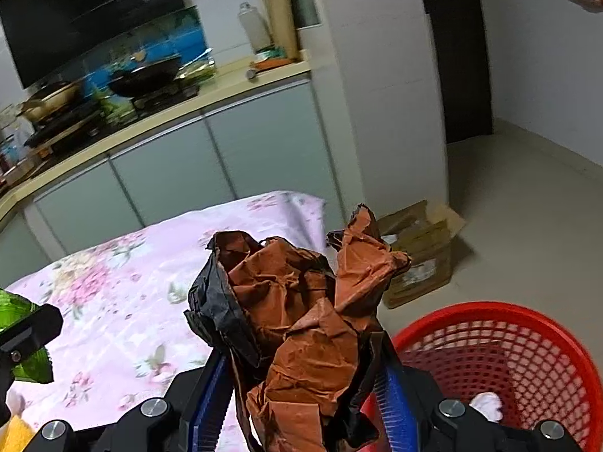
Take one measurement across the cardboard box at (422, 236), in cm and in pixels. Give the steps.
True size: about 31.4 cm
Endpoints: (420, 202), (426, 293)
Size in pixels = sqrt((426 - 420)^2 + (293 - 202)^2) = 91 px
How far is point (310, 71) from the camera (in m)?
1.068
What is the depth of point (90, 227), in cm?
114.1
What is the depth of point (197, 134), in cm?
109.0
